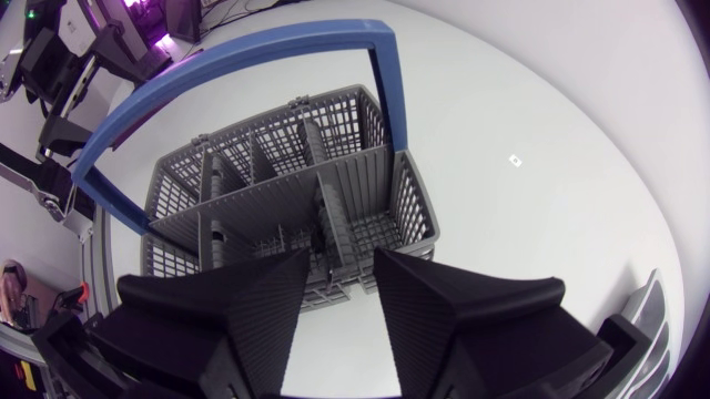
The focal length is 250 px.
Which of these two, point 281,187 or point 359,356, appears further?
point 359,356

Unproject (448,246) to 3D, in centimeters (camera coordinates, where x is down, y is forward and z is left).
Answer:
(6.3, 24.4, -10.9)

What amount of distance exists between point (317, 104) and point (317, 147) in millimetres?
44

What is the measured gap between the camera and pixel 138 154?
407 millimetres

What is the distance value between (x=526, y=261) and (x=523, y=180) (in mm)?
107

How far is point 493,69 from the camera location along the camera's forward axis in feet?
1.258

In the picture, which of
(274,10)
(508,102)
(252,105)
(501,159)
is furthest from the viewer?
(274,10)

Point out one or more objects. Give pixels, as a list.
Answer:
- upright dark utensil (318, 239)

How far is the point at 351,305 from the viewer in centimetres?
22.9

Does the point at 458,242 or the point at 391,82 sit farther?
the point at 458,242

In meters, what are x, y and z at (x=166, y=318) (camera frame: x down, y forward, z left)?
(0.026, 0.036, 0.036)

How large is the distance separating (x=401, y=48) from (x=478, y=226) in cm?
37.6

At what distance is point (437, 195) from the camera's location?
0.276 meters

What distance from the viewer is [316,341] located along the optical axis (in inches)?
8.38

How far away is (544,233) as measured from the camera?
22.8 centimetres

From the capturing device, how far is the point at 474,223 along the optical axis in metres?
0.252

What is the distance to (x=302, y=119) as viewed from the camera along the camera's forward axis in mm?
210

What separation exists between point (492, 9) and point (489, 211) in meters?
0.456
